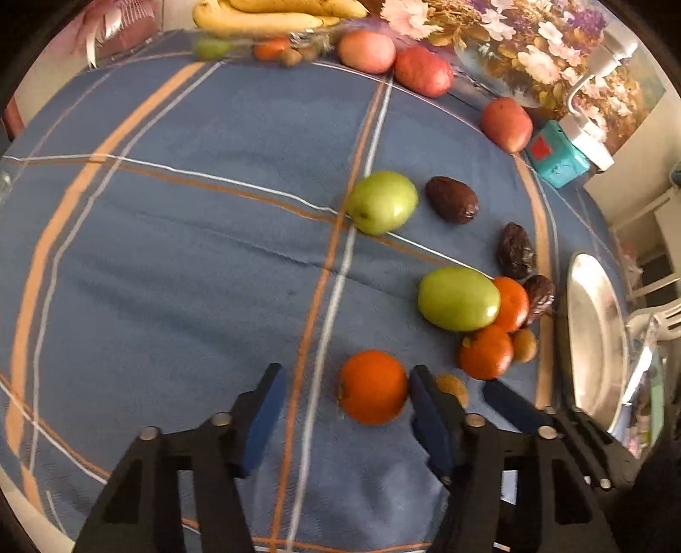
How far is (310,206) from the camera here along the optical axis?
15.4 cm

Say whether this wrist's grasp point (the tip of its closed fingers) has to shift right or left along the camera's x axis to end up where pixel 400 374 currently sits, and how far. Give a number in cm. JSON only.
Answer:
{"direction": "right", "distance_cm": 2.6}

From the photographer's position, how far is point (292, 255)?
142mm

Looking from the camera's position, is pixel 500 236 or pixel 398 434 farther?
pixel 500 236

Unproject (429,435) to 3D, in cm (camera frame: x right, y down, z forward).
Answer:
(3.1, 5.1, 8.4)

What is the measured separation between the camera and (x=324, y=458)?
116 mm

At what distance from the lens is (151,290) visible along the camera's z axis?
0.376 feet

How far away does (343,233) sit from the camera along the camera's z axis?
15.5cm

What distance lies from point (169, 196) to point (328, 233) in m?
0.108

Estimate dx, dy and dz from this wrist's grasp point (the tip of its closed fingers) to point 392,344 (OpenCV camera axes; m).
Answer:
(0.027, -0.009, 0.013)

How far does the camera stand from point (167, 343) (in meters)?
0.111

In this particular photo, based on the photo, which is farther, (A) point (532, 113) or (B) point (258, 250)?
(A) point (532, 113)

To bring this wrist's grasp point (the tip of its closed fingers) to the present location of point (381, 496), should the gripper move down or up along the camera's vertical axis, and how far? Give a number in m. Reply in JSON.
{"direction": "down", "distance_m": 0.077}

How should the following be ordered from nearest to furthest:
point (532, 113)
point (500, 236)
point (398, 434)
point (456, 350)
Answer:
point (398, 434) < point (456, 350) < point (500, 236) < point (532, 113)

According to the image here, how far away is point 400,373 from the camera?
0.370 ft

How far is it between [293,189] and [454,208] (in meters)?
0.111

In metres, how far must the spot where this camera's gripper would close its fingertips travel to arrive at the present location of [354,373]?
0.020

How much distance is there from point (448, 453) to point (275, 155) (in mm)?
191

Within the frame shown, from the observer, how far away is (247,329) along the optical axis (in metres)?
0.125

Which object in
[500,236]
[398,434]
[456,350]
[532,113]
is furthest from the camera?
[532,113]

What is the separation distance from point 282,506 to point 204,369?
83mm

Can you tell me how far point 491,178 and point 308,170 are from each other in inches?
7.32

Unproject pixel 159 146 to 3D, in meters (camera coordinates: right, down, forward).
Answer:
(-0.140, -0.115, 0.137)

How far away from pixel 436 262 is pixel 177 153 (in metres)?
0.202

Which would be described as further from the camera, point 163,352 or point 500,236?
point 500,236

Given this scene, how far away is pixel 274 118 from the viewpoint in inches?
6.65

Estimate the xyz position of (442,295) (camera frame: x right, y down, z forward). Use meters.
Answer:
(0.053, -0.002, 0.135)
